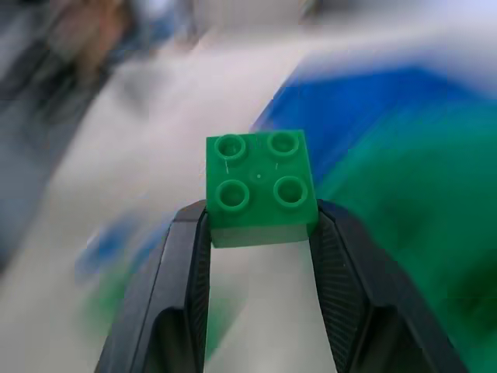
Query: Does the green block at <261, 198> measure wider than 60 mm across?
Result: no
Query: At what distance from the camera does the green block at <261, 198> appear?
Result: about 3 in
